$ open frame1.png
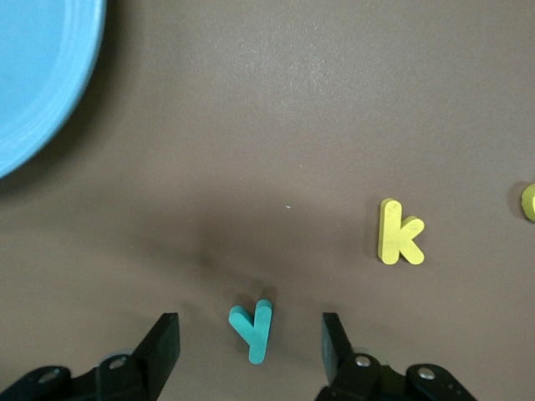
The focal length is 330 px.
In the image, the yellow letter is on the right.
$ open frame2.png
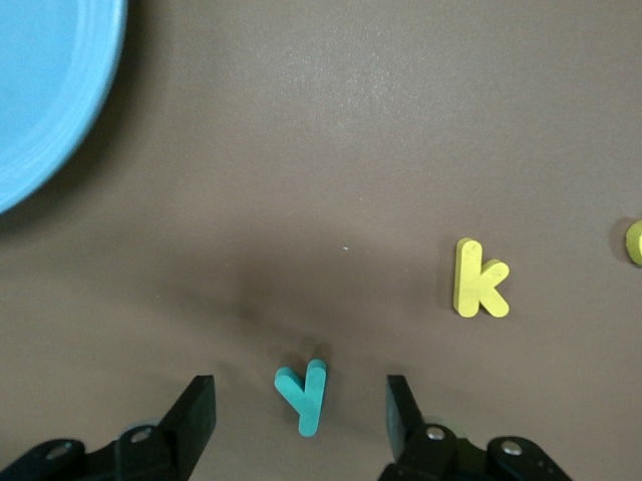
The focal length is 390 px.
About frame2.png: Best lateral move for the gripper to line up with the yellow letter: right.
